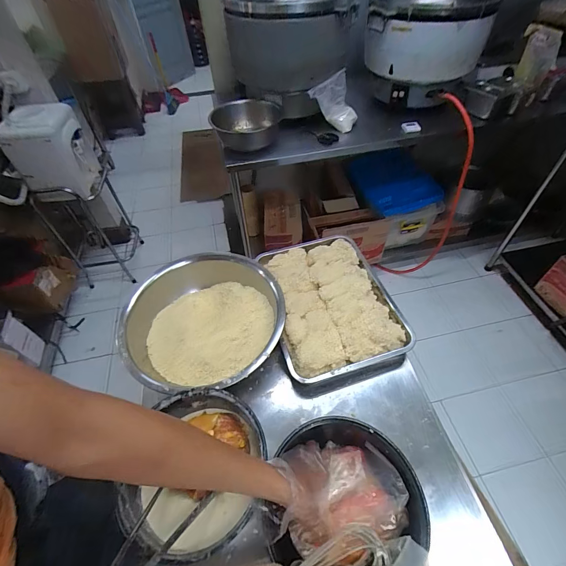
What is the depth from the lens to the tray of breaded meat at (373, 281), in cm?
77.3
